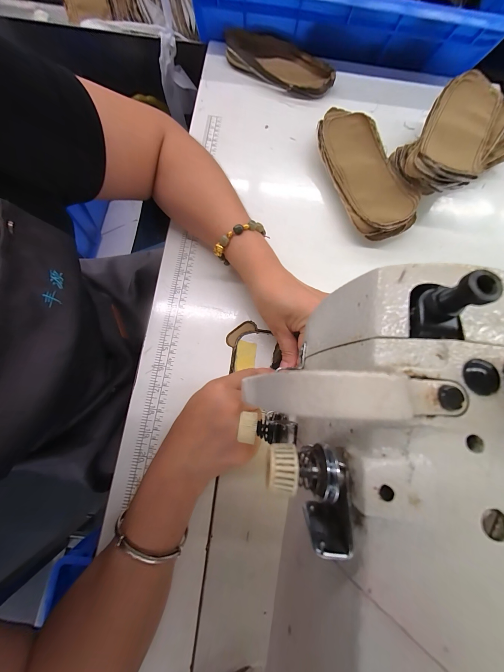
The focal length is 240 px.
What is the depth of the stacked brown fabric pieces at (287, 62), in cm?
39.9
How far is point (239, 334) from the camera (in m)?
0.303
